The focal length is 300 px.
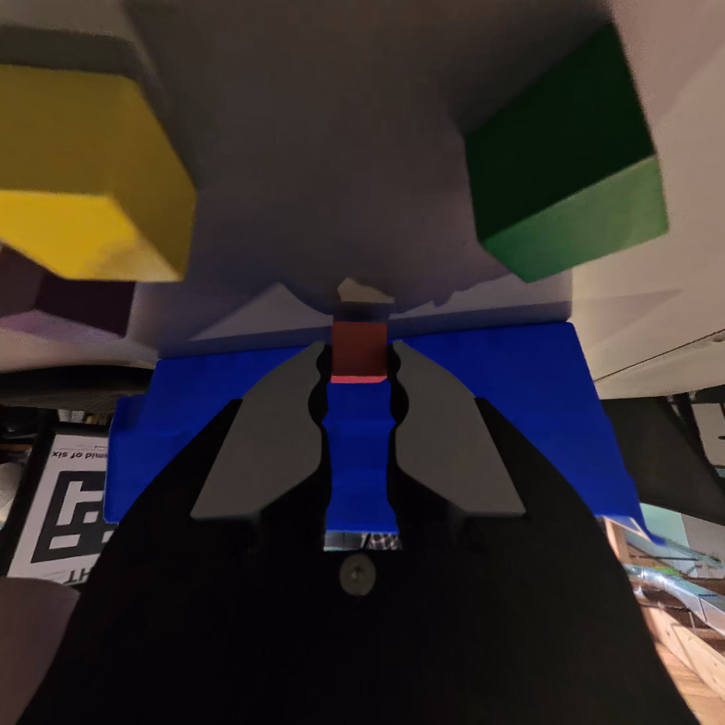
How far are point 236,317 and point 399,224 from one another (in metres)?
0.099

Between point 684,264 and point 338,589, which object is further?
point 684,264

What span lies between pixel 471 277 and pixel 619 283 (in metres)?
0.065

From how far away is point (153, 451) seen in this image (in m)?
0.186

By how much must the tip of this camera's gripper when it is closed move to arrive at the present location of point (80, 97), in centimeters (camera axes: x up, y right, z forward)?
(3.6, -4.4, -9.7)

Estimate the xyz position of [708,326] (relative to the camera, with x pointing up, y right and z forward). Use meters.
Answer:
(0.021, 0.204, 0.179)

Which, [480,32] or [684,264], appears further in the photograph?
[684,264]

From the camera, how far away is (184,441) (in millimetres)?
184

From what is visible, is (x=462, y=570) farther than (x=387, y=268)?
No

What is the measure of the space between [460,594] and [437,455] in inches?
1.24

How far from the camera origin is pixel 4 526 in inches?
19.05

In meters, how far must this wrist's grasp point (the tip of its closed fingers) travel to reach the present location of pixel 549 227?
0.099

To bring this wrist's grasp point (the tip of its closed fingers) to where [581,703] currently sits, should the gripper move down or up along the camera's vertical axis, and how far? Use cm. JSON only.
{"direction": "down", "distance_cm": 4.9}

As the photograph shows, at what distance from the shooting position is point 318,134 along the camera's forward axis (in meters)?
0.063

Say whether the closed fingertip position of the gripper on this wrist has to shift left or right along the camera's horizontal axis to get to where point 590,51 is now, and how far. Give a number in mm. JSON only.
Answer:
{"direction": "right", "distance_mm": 37}

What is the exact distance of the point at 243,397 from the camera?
0.096 metres

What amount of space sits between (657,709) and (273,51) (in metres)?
0.110

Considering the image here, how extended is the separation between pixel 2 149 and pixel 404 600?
9.0 centimetres

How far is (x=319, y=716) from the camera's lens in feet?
0.122

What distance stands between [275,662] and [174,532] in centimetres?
3.2

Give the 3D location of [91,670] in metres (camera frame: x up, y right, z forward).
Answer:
(-0.044, -0.039, 0.043)

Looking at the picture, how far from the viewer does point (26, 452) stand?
4.558 feet

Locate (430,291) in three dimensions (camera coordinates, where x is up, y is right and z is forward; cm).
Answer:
(3.0, 2.9, 13.0)

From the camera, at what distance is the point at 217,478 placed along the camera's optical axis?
0.232 feet

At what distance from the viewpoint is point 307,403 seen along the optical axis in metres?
0.094
